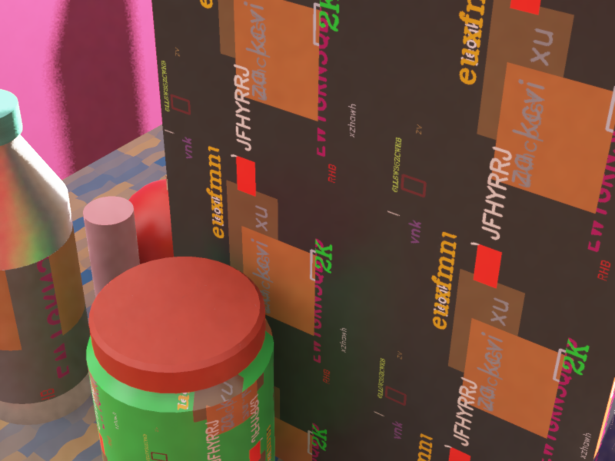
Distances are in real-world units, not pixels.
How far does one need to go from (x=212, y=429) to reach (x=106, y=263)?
175 millimetres

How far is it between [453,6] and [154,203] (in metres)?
0.292

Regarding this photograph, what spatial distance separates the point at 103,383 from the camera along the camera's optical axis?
0.398 m

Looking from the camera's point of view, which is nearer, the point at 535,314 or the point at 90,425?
the point at 535,314

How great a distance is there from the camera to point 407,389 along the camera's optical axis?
41.9cm

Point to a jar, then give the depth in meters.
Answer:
(182, 364), 0.380 meters

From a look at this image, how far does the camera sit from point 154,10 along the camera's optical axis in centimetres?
38.9

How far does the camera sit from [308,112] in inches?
14.66

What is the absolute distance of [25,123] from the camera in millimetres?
1108

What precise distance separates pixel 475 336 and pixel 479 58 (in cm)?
11.3

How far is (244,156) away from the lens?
15.84 inches

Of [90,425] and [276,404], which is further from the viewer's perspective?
[90,425]

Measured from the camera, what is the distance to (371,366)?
0.424 metres

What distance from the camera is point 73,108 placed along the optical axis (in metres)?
1.156

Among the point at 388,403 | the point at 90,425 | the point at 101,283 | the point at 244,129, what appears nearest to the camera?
the point at 244,129

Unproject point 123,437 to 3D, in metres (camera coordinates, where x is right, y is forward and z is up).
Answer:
(-0.073, 0.405, -0.082)

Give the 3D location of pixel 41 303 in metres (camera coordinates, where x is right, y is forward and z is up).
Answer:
(-0.123, 0.472, -0.034)

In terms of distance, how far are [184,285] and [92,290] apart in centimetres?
19.6
